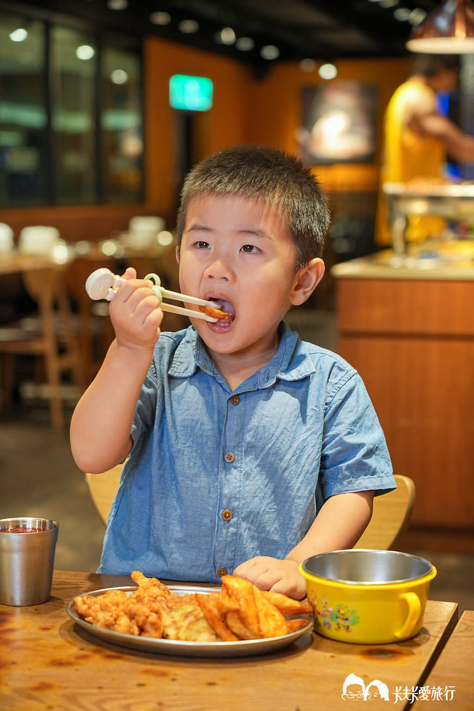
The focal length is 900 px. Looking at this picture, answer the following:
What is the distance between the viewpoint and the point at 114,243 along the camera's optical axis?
302 inches

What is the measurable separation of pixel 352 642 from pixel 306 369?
0.47m

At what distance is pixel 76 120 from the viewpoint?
944cm

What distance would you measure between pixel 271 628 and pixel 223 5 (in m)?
10.8

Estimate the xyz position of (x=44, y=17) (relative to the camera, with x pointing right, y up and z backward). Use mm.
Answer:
(-1827, 3195, -8530)

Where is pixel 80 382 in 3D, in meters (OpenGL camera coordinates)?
(-1.06, -0.18, -6.12)

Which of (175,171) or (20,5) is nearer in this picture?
(20,5)

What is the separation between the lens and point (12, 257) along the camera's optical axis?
6.33 metres

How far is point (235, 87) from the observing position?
1388 cm

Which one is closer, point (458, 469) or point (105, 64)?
point (458, 469)

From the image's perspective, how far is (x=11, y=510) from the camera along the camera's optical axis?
387 cm

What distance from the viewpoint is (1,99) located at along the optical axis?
801 cm

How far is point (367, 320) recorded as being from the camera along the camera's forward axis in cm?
355

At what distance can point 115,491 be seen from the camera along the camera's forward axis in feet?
4.96

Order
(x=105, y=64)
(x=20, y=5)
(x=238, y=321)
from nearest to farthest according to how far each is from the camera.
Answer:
(x=238, y=321), (x=20, y=5), (x=105, y=64)

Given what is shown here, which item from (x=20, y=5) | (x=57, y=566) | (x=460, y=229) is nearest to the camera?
(x=57, y=566)

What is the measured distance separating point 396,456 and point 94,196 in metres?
7.05

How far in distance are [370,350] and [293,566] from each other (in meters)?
2.58

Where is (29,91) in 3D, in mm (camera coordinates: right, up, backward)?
(-1944, 2473, -8452)

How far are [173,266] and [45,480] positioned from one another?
2819 mm

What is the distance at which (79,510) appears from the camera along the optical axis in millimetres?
3985

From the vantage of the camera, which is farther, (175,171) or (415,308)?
(175,171)

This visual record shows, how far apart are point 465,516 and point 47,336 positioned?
2965mm
